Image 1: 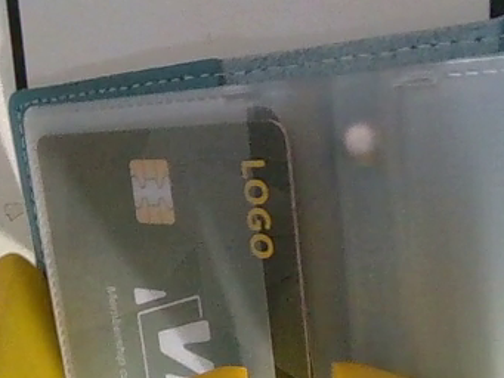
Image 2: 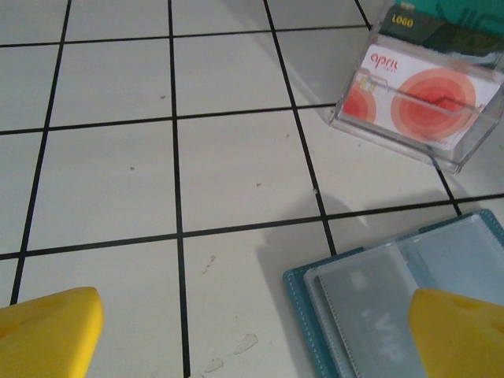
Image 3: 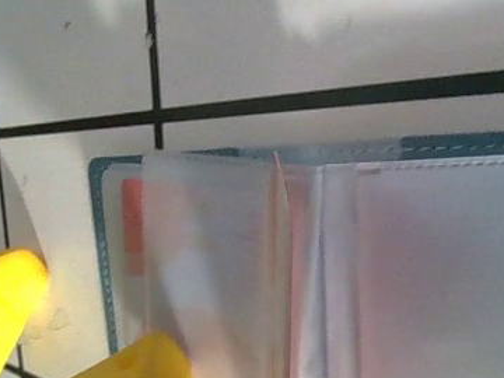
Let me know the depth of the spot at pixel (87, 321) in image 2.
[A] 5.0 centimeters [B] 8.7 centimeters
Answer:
[B]
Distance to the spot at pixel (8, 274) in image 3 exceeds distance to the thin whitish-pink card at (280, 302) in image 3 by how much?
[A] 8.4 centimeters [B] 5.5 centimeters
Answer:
[A]
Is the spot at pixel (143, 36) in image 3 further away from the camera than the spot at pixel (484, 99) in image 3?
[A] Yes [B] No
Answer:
[A]
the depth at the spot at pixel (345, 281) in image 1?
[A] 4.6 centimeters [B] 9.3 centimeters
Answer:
[B]
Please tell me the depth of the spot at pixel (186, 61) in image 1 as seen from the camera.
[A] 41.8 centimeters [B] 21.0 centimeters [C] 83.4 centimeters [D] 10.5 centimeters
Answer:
[D]
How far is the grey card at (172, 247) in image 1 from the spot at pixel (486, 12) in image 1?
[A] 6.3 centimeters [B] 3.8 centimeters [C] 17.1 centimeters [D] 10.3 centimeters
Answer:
[A]
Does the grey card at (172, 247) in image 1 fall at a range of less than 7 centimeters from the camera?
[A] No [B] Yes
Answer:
[A]
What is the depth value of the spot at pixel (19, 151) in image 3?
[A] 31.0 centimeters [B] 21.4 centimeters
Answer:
[B]
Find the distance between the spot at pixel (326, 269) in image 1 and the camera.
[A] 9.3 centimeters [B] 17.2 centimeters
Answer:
[A]
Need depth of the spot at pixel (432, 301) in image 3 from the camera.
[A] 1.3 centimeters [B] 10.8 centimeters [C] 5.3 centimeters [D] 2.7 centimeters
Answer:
[B]
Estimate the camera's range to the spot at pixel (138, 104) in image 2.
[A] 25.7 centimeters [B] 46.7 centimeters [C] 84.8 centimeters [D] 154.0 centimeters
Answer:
[A]
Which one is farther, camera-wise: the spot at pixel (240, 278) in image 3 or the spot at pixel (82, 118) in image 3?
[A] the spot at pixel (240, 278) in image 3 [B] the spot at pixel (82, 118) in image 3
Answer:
[B]
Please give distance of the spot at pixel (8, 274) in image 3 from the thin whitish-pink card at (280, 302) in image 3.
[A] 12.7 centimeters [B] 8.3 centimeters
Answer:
[A]
